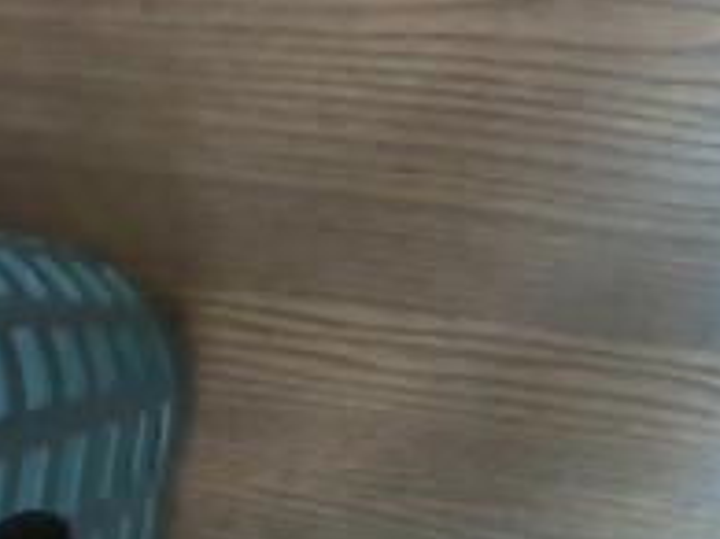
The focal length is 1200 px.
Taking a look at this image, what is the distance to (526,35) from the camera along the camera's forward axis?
0.441 m

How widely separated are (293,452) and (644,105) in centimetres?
18.1

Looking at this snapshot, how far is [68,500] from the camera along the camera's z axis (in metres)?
0.368

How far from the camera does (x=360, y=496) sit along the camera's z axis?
0.460m

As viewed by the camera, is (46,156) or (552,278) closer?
(552,278)

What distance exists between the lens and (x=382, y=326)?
45.7 centimetres

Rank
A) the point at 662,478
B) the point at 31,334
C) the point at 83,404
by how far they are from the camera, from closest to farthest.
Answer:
1. the point at 31,334
2. the point at 83,404
3. the point at 662,478

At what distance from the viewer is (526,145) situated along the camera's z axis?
0.441 meters

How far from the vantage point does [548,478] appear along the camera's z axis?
44.1 centimetres

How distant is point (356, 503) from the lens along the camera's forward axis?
46.1 cm

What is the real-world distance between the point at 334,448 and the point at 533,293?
0.092 meters

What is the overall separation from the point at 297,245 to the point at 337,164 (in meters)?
0.033

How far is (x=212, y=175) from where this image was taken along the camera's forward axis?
47.5 cm

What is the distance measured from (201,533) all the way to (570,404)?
143 mm

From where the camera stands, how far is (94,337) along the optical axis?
39.0 cm

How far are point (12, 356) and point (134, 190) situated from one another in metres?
0.156

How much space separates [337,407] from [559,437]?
0.082m

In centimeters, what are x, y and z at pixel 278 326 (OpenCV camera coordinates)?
(-2.7, 2.0, 46.8)

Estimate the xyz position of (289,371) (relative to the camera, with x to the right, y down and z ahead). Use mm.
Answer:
(-23, 37, 467)

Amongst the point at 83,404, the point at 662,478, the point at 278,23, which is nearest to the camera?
the point at 83,404

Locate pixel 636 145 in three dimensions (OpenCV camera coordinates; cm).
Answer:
(10.0, -4.5, 43.0)

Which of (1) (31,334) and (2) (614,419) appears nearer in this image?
(1) (31,334)

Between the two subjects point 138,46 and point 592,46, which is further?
point 138,46
